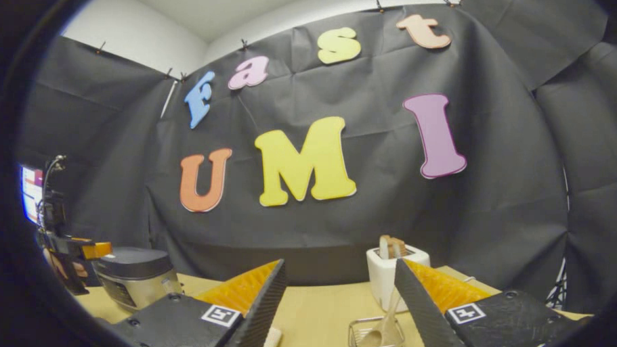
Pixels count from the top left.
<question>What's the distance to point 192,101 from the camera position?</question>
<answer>122.9cm.</answer>
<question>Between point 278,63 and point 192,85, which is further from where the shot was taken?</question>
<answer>Point 192,85.</answer>
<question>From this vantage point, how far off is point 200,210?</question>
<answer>96.1cm.</answer>
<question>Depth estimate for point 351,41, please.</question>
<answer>83.4cm.</answer>
